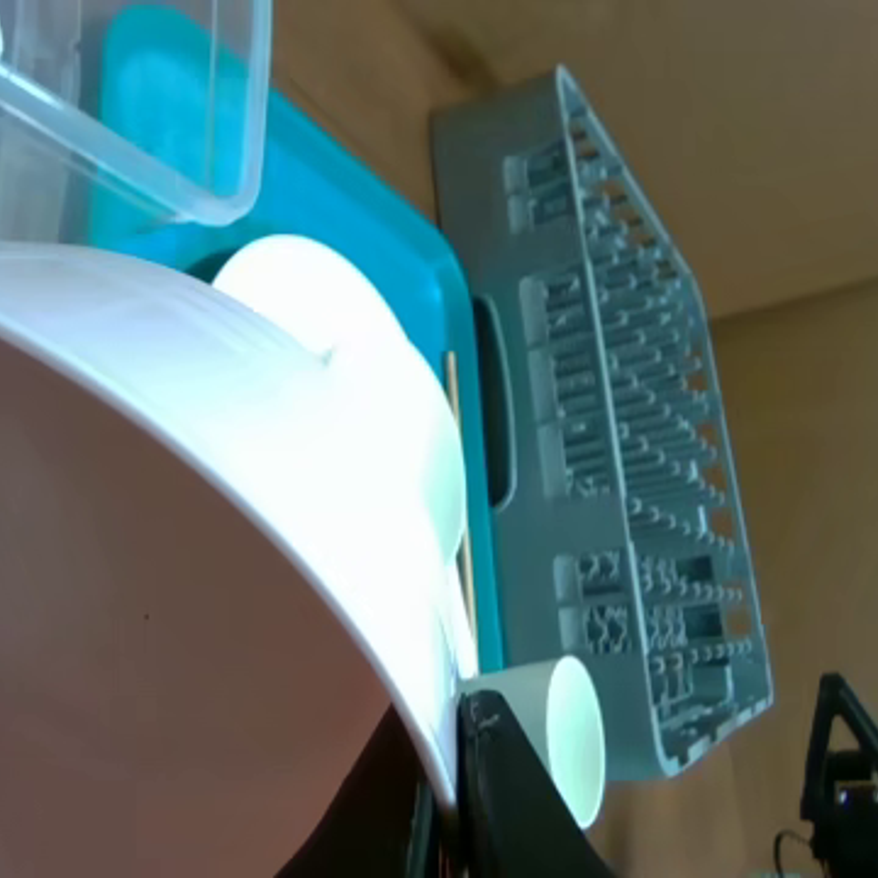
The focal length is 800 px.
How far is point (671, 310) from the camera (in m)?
0.881
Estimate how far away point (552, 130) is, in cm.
55.6
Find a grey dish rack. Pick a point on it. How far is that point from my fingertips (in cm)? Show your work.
Where the fingertips would meet: pixel (443, 722), depth ≈ 9.5 cm
Grey dish rack: pixel (625, 562), depth ≈ 47.3 cm
Ahead = object depth - fingertip depth = 47.3 - 9.5 = 37.8 cm
Right of the fingertips ≈ 10.5 cm
Down from the fingertips ≈ 3.8 cm
Total distance = sqrt(ahead^2 + right^2 + down^2) = sqrt(37.8^2 + 10.5^2 + 3.8^2) = 39.4 cm
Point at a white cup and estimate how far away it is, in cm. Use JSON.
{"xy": [549, 686], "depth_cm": 36.4}
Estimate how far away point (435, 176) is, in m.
0.584
